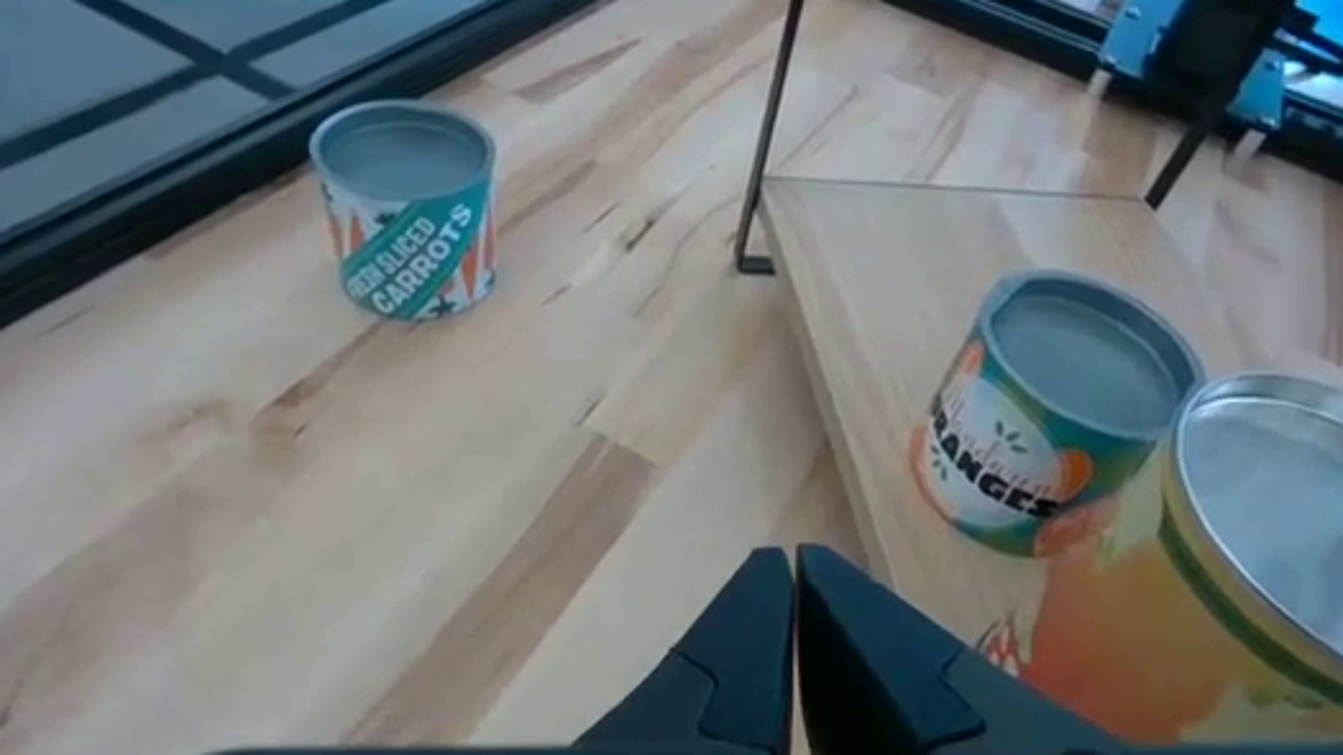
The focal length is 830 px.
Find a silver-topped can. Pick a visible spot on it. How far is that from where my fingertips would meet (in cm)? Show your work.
Where the fingertips would meet: at (791, 583), depth ~ 11.0 cm
Silver-topped can: at (402, 152), depth ~ 31.2 cm
Forward = object depth - fingertip depth = 31.2 - 11.0 = 20.2 cm
Right of the fingertips ~ -12.8 cm
Down from the fingertips ~ -12.7 cm
Distance = sqrt(forward**2 + right**2 + down**2) = sqrt(20.2**2 + (-12.8)**2 + (-12.7)**2) = 27.1 cm
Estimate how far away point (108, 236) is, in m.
0.31
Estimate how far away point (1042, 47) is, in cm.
58.7
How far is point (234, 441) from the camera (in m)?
0.28
